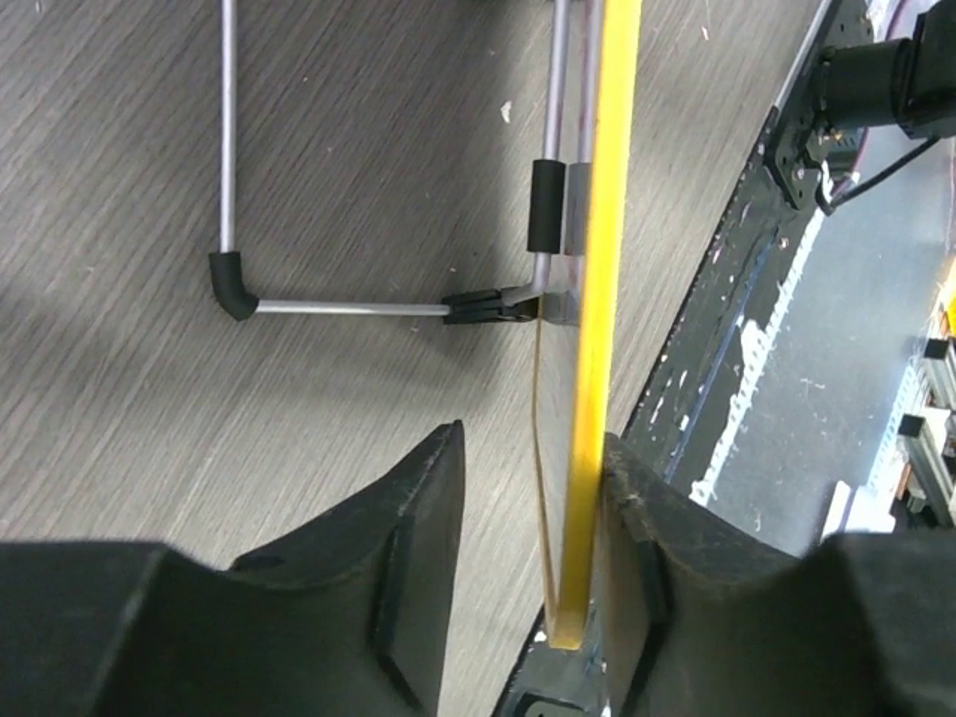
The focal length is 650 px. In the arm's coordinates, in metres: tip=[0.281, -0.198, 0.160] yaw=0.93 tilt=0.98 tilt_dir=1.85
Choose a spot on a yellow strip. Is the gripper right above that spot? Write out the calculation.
Yellow strip: at (620, 30)
Where the gripper would land: (278, 366)
Offset right in the image ≈ -0.012 m (as if seen from straight overhead; perspective puts the point's pixel right of the landing spot)
Offset up in the image ≈ 0.077 m
Image right, in the arm's axes = (cos(yaw), sin(yaw)) = (cos(0.93), sin(0.93)) = (0.598, 0.802)
Image up, in the arm's axes = (-sin(yaw), cos(yaw)) = (-0.802, 0.598)
Move = offset right × image right + offset up × image up = -0.012 × (0.598, 0.802) + 0.077 × (-0.802, 0.598) = (-0.069, 0.036) m
New position = tip + move = (0.281, -0.198) + (-0.069, 0.036) = (0.212, -0.162) m
Distance to move = √((-0.069)² + 0.036²) = 0.078 m
Lined up (within 0.02 m)? 0.078 ≥ 0.02, so no
